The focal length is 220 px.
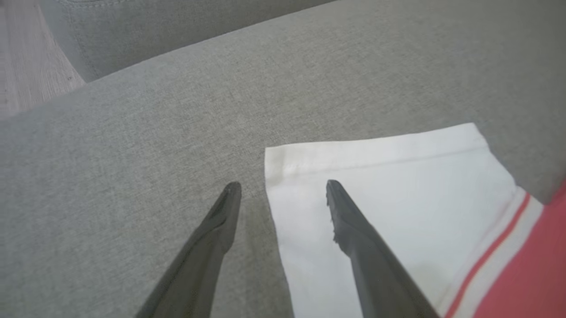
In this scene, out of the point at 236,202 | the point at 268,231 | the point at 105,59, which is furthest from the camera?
the point at 105,59

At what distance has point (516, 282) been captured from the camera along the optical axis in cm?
11.2

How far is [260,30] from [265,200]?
135 millimetres

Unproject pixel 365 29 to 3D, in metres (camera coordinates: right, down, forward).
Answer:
(0.065, -0.109, 0.166)

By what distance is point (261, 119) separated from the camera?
13.4 centimetres

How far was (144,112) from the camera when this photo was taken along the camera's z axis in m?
0.135

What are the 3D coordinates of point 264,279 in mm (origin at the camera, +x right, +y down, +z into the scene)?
(-9, 56, 108)

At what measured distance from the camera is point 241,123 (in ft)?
0.436

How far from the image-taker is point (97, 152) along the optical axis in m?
0.125

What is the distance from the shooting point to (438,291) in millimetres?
111

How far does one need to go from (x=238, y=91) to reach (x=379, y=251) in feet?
0.401

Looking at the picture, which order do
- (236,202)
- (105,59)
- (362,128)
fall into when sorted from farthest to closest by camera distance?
(105,59), (362,128), (236,202)

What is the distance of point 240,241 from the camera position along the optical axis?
0.112 m

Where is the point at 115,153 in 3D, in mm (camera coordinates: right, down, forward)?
(-99, -9, 125)

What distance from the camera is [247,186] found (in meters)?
0.121

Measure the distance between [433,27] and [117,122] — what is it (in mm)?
246

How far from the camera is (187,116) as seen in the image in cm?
13.4

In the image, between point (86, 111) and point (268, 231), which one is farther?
point (86, 111)

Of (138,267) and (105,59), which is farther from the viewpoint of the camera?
(105,59)

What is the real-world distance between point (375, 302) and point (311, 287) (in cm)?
5.6

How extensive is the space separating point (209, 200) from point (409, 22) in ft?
0.676

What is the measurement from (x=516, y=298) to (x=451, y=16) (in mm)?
216

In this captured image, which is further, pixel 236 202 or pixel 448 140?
pixel 448 140
